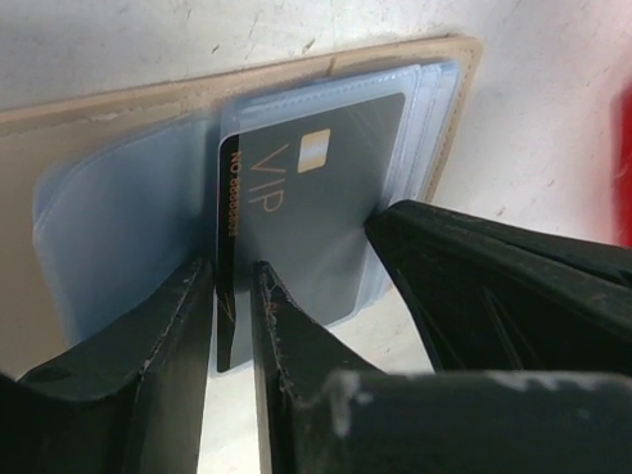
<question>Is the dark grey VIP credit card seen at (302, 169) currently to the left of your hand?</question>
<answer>No</answer>
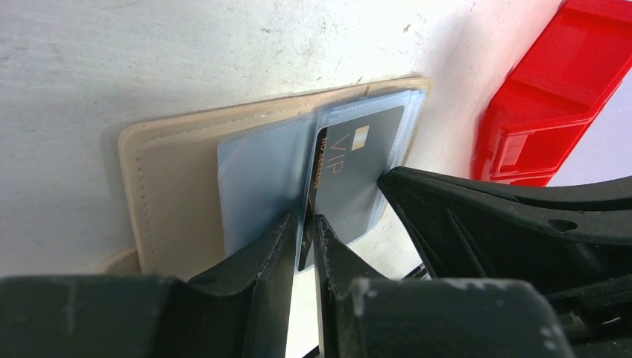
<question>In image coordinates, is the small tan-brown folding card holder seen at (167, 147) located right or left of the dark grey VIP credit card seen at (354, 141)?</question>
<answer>Left</answer>
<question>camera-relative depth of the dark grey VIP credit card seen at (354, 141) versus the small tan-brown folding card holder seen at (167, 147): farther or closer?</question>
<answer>Farther</answer>
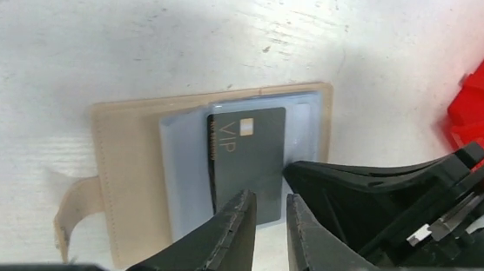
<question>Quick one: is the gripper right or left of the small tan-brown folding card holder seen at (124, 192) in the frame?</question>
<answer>Right</answer>
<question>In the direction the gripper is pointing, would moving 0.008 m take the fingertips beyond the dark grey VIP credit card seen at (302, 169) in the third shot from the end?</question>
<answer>No</answer>
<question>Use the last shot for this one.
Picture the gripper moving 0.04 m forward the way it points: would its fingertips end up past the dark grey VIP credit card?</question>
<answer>No</answer>
